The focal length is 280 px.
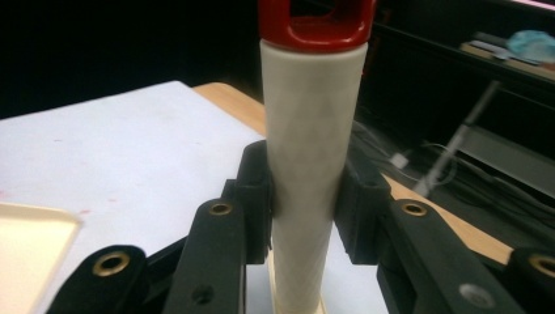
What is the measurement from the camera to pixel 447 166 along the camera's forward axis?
1395 millimetres

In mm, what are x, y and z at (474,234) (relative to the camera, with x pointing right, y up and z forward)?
(244, -95, 347)

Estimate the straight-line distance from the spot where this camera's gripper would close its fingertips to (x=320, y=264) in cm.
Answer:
3.7

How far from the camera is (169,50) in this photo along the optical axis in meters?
1.026

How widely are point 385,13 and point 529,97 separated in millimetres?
869

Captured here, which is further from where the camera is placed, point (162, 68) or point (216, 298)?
point (162, 68)

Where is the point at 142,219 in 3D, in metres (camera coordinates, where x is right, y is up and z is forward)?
(-0.122, -0.056, 0.258)

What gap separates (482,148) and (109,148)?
1.542m

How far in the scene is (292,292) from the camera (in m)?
0.127

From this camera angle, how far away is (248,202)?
0.259ft

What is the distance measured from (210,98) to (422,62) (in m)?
1.353

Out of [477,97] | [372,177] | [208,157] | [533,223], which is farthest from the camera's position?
[533,223]

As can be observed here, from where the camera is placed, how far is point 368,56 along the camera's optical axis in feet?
5.649

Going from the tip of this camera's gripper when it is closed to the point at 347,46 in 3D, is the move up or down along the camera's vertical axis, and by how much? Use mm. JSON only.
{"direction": "up", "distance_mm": 33}

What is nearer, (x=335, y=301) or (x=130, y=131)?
(x=335, y=301)

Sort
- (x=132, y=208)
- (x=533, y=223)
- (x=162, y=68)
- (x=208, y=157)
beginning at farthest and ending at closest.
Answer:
(x=533, y=223) > (x=162, y=68) > (x=208, y=157) > (x=132, y=208)

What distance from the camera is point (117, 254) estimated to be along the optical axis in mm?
61

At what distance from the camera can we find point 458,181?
5.254ft

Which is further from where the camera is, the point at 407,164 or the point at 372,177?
the point at 407,164

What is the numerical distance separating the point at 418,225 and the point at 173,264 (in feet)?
0.197

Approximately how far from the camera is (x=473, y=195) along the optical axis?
152.0cm

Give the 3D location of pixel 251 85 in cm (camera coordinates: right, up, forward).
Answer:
(-11.8, 35.0, 138.1)

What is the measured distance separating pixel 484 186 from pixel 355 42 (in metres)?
1.951

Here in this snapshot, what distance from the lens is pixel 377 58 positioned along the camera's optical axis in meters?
1.693

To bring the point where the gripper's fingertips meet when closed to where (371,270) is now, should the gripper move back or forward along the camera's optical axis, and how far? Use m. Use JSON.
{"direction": "forward", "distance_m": 0.146}

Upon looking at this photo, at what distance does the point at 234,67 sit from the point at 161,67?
400 mm

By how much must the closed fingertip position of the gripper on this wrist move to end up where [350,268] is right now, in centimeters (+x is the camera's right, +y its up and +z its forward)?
(5.8, -9.2, 14.4)
